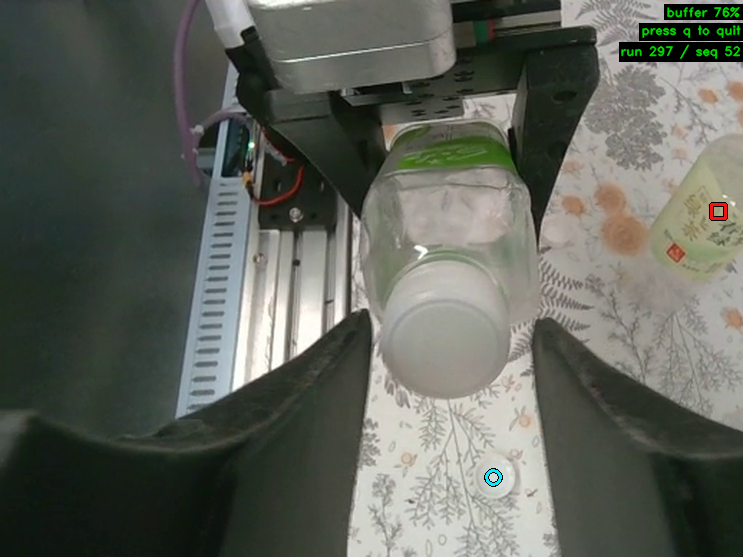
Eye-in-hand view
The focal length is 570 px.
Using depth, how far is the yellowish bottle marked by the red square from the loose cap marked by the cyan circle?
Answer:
~24.9 cm
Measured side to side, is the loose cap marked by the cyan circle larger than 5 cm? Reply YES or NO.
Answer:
NO
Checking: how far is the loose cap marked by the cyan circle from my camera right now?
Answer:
~42.5 cm
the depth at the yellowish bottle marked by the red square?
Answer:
~36.0 cm
